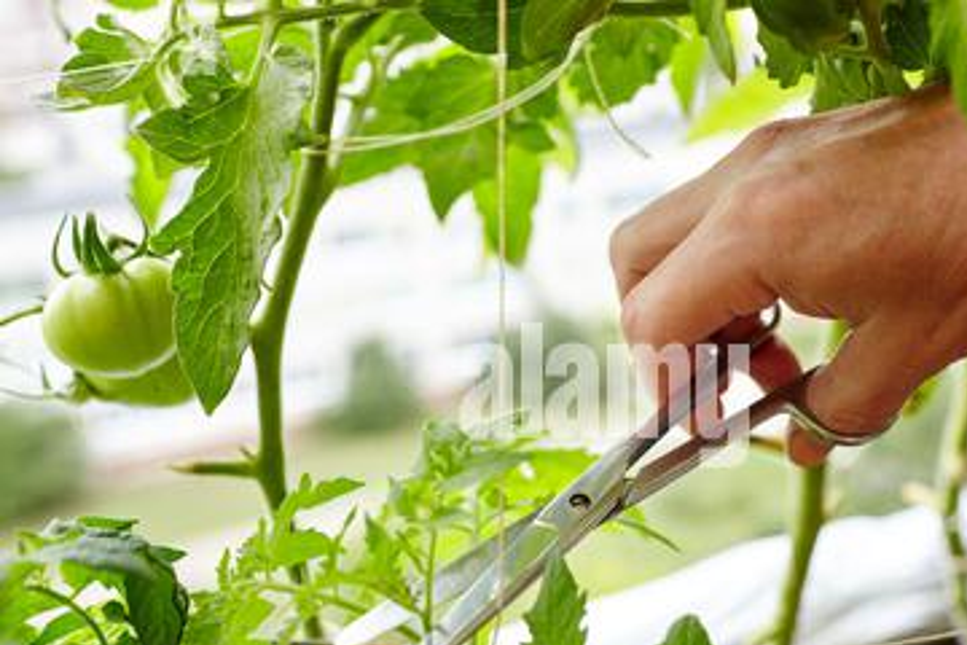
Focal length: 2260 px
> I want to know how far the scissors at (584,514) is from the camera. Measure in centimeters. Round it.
74cm from the camera.
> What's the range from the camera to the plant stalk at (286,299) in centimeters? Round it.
Somewhere near 79cm.
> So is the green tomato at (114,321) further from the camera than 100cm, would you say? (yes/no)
No
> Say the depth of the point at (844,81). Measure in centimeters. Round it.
The point at (844,81) sits about 73cm away.
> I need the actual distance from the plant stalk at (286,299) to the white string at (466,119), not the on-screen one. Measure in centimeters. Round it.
I get 9cm.
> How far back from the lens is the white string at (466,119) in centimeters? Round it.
Around 79cm.
